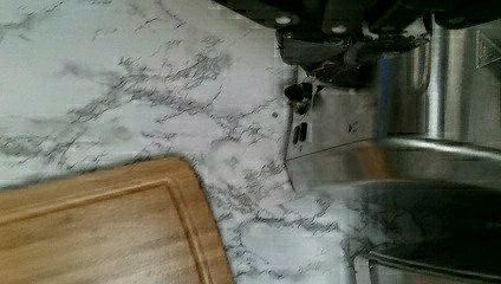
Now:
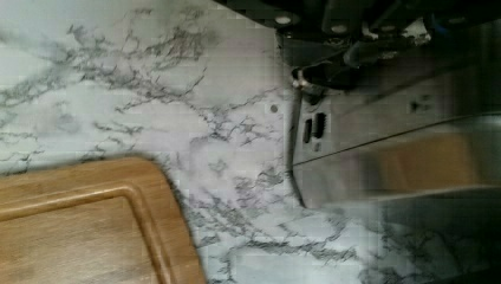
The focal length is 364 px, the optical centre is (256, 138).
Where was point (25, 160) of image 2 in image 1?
[94, 161]
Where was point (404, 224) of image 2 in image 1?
[378, 203]
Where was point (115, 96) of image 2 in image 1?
[155, 111]
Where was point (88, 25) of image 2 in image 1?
[133, 57]
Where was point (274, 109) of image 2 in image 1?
[275, 115]
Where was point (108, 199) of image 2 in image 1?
[153, 187]
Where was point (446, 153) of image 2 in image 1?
[369, 160]
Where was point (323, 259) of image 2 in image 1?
[311, 231]
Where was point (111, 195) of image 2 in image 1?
[156, 185]
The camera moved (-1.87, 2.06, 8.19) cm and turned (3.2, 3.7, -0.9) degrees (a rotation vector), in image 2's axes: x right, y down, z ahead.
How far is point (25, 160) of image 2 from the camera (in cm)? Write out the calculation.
Match in image 1: (94, 161)
Lens distortion: small
Without the rotation = (94, 161) rotated by (-3.2, -3.7, 0.9) degrees = (64, 180)
Parallax in x = 64 - 25 = 39 px
Pixels from centre = 64 - 256 = -192 px
Depth = (focal length * move right - pixels from centre * move ahead) / parallax = (364 * (-1.87) - (-192) * 8.19) / 39 = (-680.68 - (-1572.48)) / 39 = 891.8 / 39 = 22.9 cm
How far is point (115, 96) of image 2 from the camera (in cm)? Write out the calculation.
Match in image 1: (155, 111)
Lens distortion: small
Without the rotation = (155, 111) rotated by (-3.2, -3.7, 0.9) degrees = (130, 129)
Parallax in y = 129 - 96 = 33 px
Pixels from centre = 129 - 138 = -9 px
Depth = (focal length * move down - pixels from centre * move ahead) / parallax = (364 * 2.06 - (-9) * 8.19) / 33 = (749.84 - (-73.71)) / 33 = 823.55 / 33 = 25.0 cm
